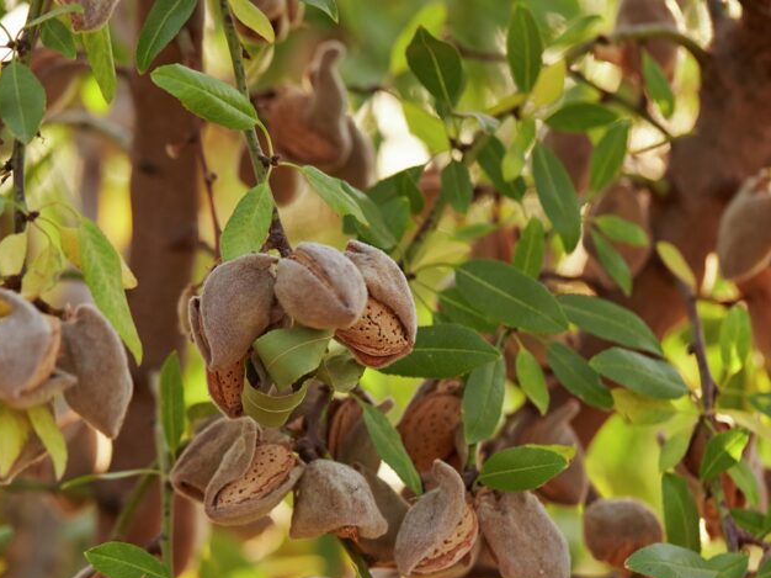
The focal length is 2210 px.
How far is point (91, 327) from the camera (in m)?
0.658
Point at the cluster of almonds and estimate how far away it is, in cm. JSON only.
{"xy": [12, 351], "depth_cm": 61.7}
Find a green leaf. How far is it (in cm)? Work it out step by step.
Pixel: (108, 284)
Endpoints: (83, 217), (139, 364)
Apparent span = sqrt((139 - 83)^2 + (364 - 217)^2) = 157 px
Actual span ≈ 4.6 cm
Distance = focal length * actual span / apparent span = 2210 * 4.6 / 157 = 64.8 cm
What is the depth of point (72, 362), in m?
0.656
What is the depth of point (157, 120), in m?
0.936
